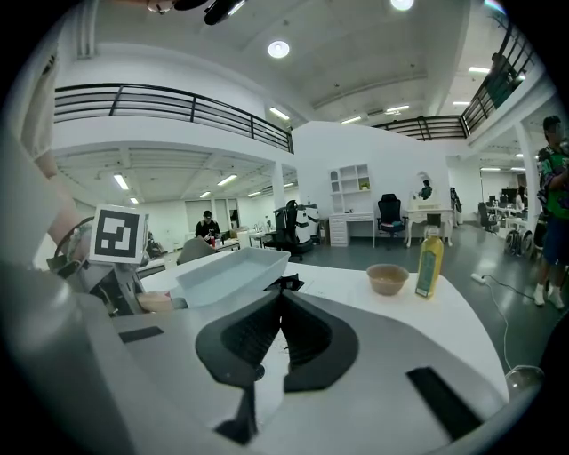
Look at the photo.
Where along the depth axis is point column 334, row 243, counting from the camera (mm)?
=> The camera is 3093 mm from point column 334, row 243.
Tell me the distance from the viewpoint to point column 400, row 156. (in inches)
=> I'd say 91.0 in.
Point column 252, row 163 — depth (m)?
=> 3.925 m or so.
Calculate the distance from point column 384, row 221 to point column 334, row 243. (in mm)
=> About 1279 mm.
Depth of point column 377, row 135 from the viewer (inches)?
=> It's roughly 98.4 in from the lens.
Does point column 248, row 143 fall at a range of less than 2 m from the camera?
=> No.
